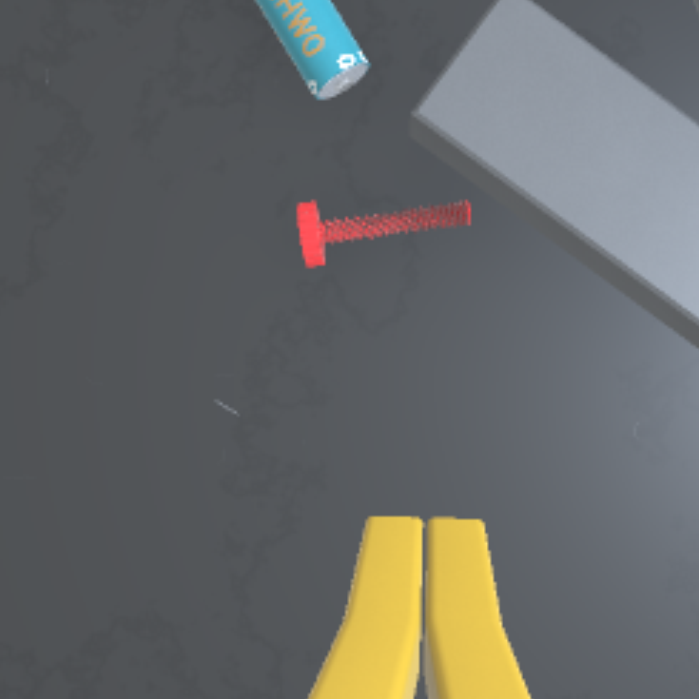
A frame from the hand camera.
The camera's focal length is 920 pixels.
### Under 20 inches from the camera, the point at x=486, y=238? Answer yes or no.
Yes

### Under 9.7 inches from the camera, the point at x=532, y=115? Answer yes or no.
Yes

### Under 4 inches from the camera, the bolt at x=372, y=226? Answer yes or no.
No

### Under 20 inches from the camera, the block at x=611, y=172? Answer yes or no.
Yes

